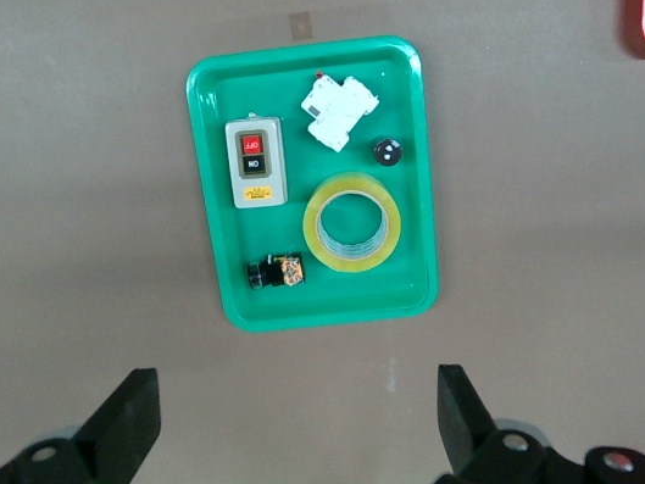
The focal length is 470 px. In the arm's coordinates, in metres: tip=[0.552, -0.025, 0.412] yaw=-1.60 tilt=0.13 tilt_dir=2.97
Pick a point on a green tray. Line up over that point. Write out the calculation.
Green tray: pixel (260, 82)
Going straight down, the gripper lands at: (328, 176)
Offset right in the image ≈ -0.077 m
Offset up in the image ≈ 0.109 m
Image right, in the arm's axes = (cos(yaw), sin(yaw)) = (cos(-1.60), sin(-1.60)) = (-0.029, -1.000)
Image up, in the arm's axes = (-sin(yaw), cos(yaw)) = (1.000, -0.029)
Move = offset right · image right + offset up · image up = -0.077 · (-0.029, -1.000) + 0.109 · (1.000, -0.029) = (0.111, 0.074) m
Goal = tip + move = (0.552, -0.025) + (0.111, 0.074) = (0.663, 0.049) m
Distance to move = √(0.111² + 0.074²) = 0.133 m
Lined up to begin with (within 0.02 m)? 0.133 ≥ 0.02, so no
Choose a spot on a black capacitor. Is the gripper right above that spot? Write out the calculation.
Black capacitor: pixel (388, 151)
Going straight down, the gripper lands at: (328, 176)
Offset right in the image ≈ 0.067 m
Offset up in the image ≈ 0.031 m
Image right, in the arm's axes = (cos(yaw), sin(yaw)) = (cos(-1.60), sin(-1.60)) = (-0.029, -1.000)
Image up, in the arm's axes = (-sin(yaw), cos(yaw)) = (1.000, -0.029)
Move = offset right · image right + offset up · image up = 0.067 · (-0.029, -1.000) + 0.031 · (1.000, -0.029) = (0.029, -0.068) m
Goal = tip + move = (0.552, -0.025) + (0.029, -0.068) = (0.581, -0.093) m
Distance to move = √(0.029² + (-0.068)²) = 0.074 m
Lined up (within 0.02 m)? 0.074 ≥ 0.02, so no
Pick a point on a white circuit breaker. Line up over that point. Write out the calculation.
White circuit breaker: pixel (255, 143)
Going straight down, the gripper lands at: (328, 176)
Offset right in the image ≈ -0.077 m
Offset up in the image ≈ 0.043 m
Image right, in the arm's axes = (cos(yaw), sin(yaw)) = (cos(-1.60), sin(-1.60)) = (-0.029, -1.000)
Image up, in the arm's axes = (-sin(yaw), cos(yaw)) = (1.000, -0.029)
Move = offset right · image right + offset up · image up = -0.077 · (-0.029, -1.000) + 0.043 · (1.000, -0.029) = (0.045, 0.076) m
Goal = tip + move = (0.552, -0.025) + (0.045, 0.076) = (0.597, 0.051) m
Distance to move = √(0.045² + 0.076²) = 0.088 m
Lined up to begin with (within 0.02 m)? 0.088 ≥ 0.02, so no
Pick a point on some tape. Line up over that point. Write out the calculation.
Tape: pixel (360, 257)
Going straight down, the gripper lands at: (328, 176)
Offset right in the image ≈ 0.037 m
Offset up in the image ≈ -0.092 m
Image right, in the arm's axes = (cos(yaw), sin(yaw)) = (cos(-1.60), sin(-1.60)) = (-0.029, -1.000)
Image up, in the arm's axes = (-sin(yaw), cos(yaw)) = (1.000, -0.029)
Move = offset right · image right + offset up · image up = 0.037 · (-0.029, -1.000) + (-0.092) · (1.000, -0.029) = (-0.093, -0.034) m
Goal = tip + move = (0.552, -0.025) + (-0.093, -0.034) = (0.459, -0.059) m
Distance to move = √((-0.093)² + (-0.034)²) = 0.099 m
Lined up to begin with (within 0.02 m)? 0.099 ≥ 0.02, so no
